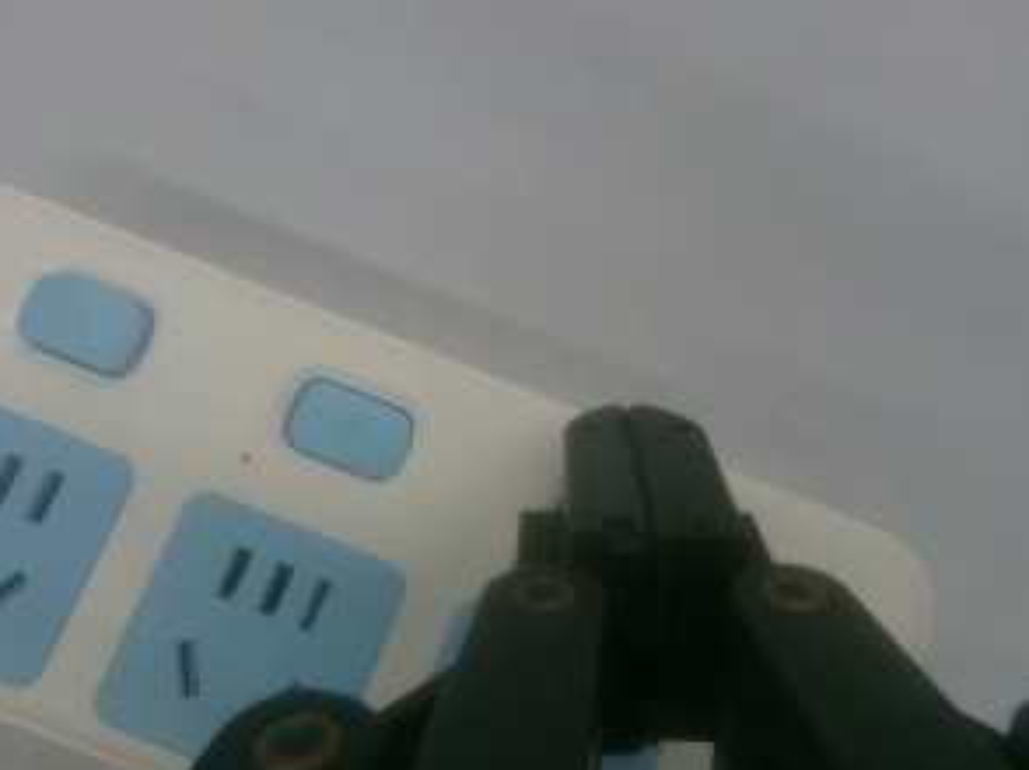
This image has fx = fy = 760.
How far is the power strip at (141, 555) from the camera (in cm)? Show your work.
Real size ≈ 6.9 cm
Endpoints: (68, 745), (247, 285)
Size in the image = sqrt((247 - 68)^2 + (745 - 285)^2) = 494 px
Distance from the camera = focal length * real size / size in the image = 760 * 6.9 / 494 = 10.6 cm
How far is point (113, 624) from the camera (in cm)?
10.6
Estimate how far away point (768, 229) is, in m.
0.15
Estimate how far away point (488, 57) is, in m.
0.15
